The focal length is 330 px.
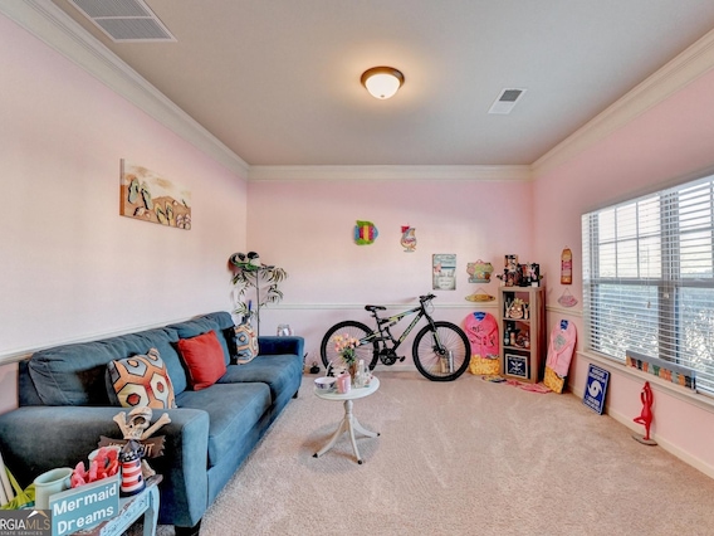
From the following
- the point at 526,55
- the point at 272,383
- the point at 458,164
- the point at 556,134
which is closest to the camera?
the point at 526,55

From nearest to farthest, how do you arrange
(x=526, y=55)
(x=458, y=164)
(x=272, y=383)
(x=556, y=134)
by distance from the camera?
(x=526, y=55)
(x=272, y=383)
(x=556, y=134)
(x=458, y=164)

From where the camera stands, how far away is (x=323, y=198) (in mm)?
4450

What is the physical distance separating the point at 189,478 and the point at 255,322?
114 inches

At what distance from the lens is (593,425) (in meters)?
2.65

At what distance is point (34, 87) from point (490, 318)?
4.60 m

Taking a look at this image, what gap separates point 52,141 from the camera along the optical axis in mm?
1975

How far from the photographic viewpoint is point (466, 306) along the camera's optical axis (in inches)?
170

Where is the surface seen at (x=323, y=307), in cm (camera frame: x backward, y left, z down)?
(-443, 44, 53)

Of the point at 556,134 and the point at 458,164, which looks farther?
the point at 458,164

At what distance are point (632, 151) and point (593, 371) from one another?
199cm

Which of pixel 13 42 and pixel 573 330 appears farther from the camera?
pixel 573 330

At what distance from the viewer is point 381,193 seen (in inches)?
174

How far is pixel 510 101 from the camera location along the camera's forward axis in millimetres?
2657

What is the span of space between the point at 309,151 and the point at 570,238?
10.2 feet

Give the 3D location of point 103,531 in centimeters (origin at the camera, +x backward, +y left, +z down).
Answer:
(-123, 91, 95)

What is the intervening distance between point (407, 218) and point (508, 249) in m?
1.42

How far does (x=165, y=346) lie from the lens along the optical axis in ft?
8.12

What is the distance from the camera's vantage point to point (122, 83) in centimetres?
243

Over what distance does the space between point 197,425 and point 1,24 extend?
2.23m

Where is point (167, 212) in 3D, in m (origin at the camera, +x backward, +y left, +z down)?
(-2.92, 1.63, -0.48)

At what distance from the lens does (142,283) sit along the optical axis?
266 centimetres

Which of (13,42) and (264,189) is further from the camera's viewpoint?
(264,189)
